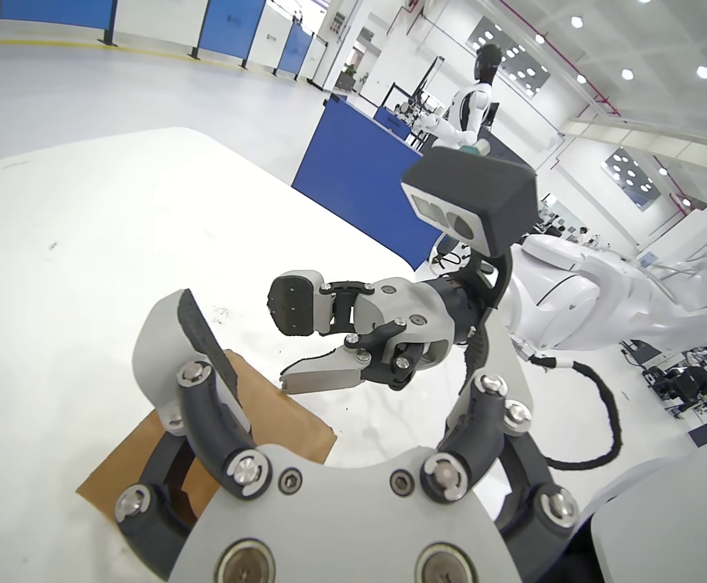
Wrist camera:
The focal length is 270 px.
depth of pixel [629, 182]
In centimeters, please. 511.5 cm
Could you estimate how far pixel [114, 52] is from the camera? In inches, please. 86.4 in
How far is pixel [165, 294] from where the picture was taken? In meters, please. 0.262 m
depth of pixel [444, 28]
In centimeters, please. 580.5 cm
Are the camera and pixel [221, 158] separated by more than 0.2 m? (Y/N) Y
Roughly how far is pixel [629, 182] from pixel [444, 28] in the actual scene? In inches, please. 214.2 in
